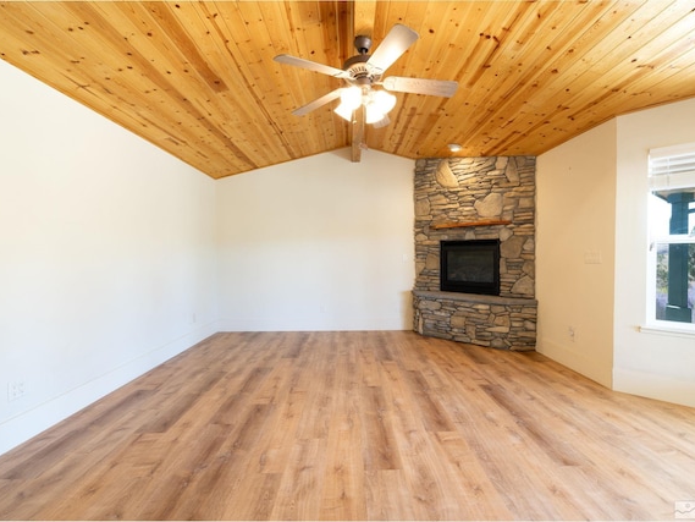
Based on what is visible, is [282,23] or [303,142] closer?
[282,23]

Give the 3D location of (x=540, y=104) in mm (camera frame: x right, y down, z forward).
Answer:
(1699, -1373, 2505)

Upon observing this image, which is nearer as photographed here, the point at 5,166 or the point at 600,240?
the point at 5,166

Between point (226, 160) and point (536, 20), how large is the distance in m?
3.69

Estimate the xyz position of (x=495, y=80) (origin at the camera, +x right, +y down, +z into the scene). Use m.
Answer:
(1.17, -1.43, 2.26)

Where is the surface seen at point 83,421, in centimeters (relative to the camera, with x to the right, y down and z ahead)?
(-196, 119, 225)

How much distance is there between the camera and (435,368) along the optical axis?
121 inches

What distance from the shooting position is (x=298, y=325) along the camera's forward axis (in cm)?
473

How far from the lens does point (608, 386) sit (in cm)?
257

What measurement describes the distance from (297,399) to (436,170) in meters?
3.62

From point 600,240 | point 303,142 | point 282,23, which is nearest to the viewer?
point 282,23

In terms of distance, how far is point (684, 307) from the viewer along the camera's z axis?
7.73ft

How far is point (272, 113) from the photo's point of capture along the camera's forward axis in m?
3.01

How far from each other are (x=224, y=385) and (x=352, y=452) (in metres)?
1.56

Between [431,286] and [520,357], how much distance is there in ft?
5.04

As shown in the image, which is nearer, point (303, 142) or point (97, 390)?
point (97, 390)

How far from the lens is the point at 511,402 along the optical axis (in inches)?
92.1

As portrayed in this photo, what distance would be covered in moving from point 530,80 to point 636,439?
2632 mm

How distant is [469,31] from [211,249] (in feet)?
14.0

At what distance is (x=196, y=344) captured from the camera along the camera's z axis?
13.4ft

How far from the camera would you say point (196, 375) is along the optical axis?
304 centimetres

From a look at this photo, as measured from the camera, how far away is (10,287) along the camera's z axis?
194 cm

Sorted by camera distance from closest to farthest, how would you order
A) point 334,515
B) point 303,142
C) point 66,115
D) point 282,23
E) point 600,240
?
point 334,515, point 282,23, point 66,115, point 600,240, point 303,142
